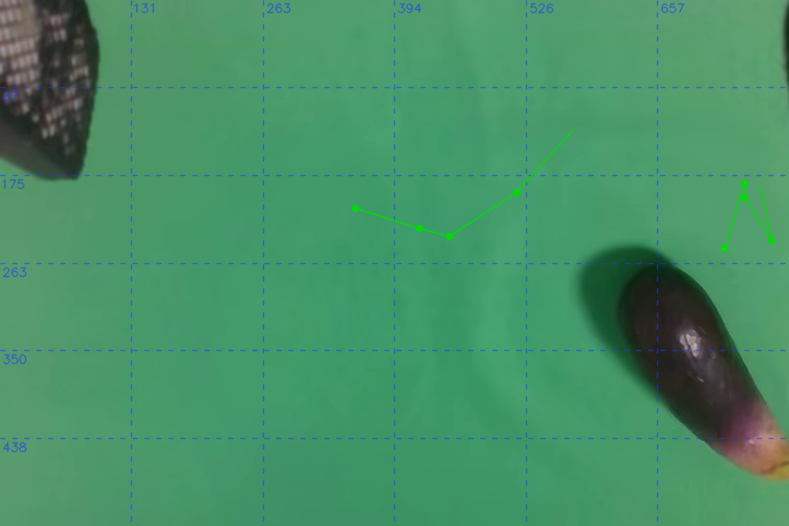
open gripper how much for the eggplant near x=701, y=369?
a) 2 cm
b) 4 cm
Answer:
b) 4 cm
